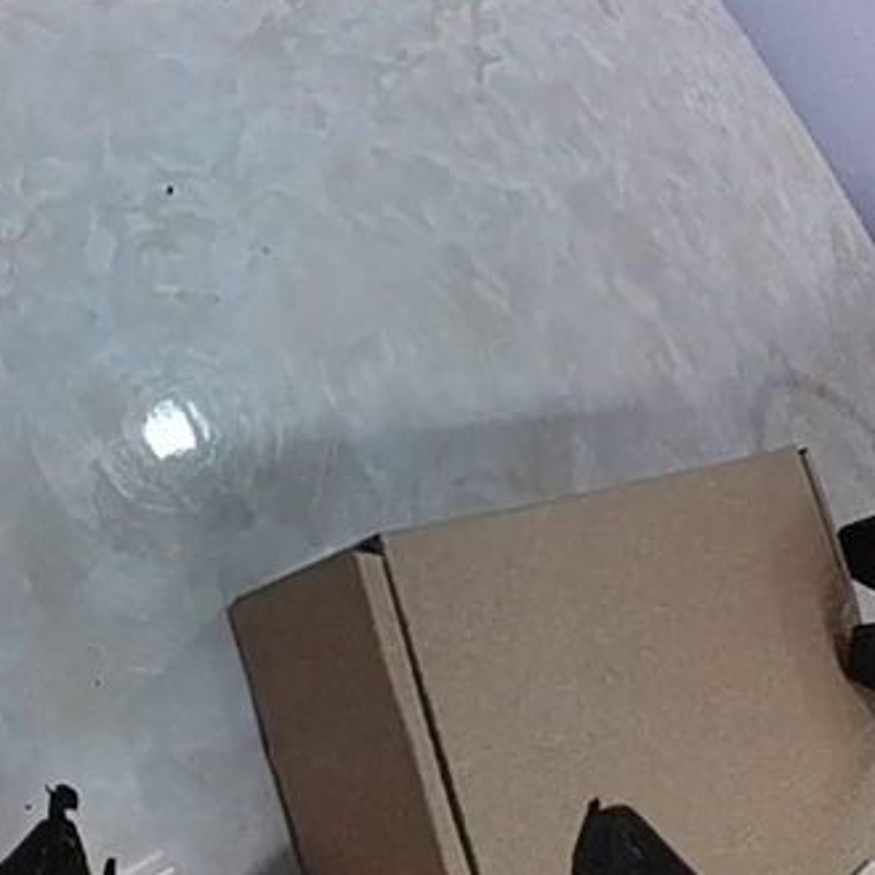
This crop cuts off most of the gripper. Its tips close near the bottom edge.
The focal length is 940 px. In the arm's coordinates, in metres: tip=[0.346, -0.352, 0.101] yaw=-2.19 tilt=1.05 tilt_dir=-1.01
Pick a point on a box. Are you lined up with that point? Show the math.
Box: pixel (477, 676)
Where the gripper would land, going straight down: (75, 843)
Offset right in the image ~ 0.056 m
Offset up in the image ~ 0.030 m
Image right, in the arm's axes = (cos(yaw), sin(yaw)) = (cos(-2.19), sin(-2.19)) = (-0.580, -0.814)
Image up, in the arm's axes = (-sin(yaw), cos(yaw)) = (0.814, -0.580)
Move = offset right * image right + offset up * image up = 0.056 * (-0.580, -0.814) + 0.030 * (0.814, -0.580) = (-0.008, -0.063) m
Target = tip + move = (0.346, -0.352) + (-0.008, -0.063) = (0.338, -0.415) m
Distance to move = sqrt((-0.008)**2 + (-0.063)**2) = 0.064 m
Lined up (within 0.02 m)? 0.064 >= 0.02, so no
